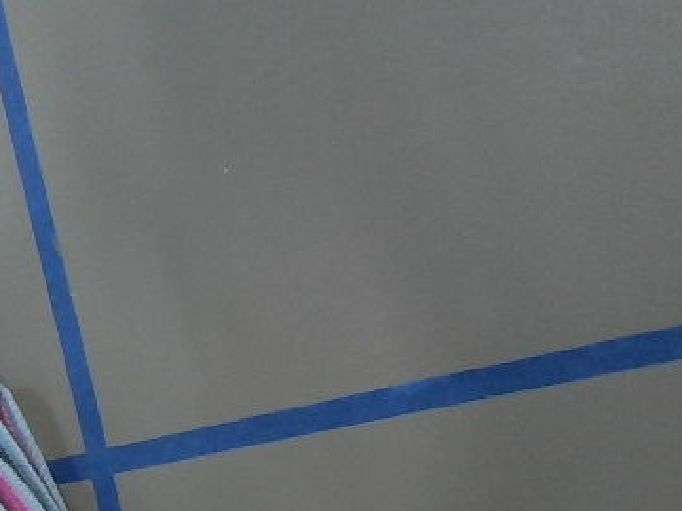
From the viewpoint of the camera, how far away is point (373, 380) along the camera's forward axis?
0.29m

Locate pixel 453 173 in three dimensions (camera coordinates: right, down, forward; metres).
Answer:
(0.036, -0.026, 0.286)

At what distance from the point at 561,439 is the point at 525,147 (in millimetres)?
93

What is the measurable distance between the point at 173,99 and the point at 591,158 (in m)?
0.15

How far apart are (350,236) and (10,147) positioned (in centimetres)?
14.7

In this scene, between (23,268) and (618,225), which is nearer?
(618,225)

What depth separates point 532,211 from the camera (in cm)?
27.7

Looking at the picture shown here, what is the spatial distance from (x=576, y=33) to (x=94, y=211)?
0.18 m

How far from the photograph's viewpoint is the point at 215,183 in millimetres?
315

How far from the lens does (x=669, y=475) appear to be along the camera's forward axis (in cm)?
26.3

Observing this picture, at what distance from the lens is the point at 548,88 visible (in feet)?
0.91

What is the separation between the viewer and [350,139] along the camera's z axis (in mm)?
298

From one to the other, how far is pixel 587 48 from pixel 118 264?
0.18 meters

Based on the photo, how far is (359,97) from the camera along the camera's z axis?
297mm

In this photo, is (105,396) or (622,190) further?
(105,396)

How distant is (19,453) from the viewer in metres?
0.33

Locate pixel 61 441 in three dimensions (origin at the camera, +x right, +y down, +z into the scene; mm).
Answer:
(-108, 72, 336)

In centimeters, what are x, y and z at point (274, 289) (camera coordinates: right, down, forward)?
(-2.3, 1.2, 30.7)

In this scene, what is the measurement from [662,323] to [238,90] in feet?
0.53

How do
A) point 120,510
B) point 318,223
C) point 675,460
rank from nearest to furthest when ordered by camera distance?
point 675,460 → point 318,223 → point 120,510

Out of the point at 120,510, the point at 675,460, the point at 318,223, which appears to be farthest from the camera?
the point at 120,510

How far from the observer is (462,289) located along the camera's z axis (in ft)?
0.93
